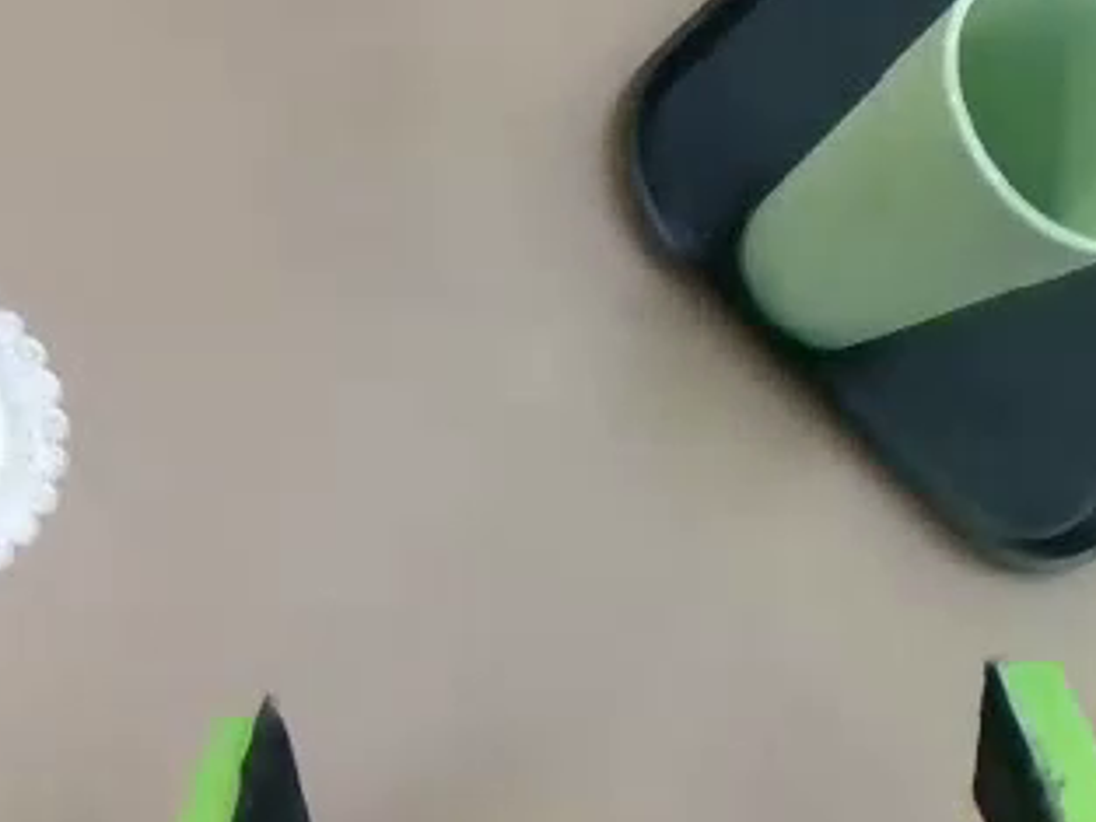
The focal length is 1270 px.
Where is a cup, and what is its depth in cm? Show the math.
Pixel: (1059, 131)
Opposite edges: (875, 88), (1067, 273)
Size in the image = √((1067 − 875)² + (273 − 88)²) = 267 px
Real size ≈ 7.7 cm
Depth = focal length × real size / size in the image = 1270 × 7.7 / 267 = 36.6 cm
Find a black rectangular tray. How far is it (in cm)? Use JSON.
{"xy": [1027, 411], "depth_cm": 50.2}
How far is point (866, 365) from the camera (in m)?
0.478
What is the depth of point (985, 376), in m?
0.499
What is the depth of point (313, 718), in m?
0.370
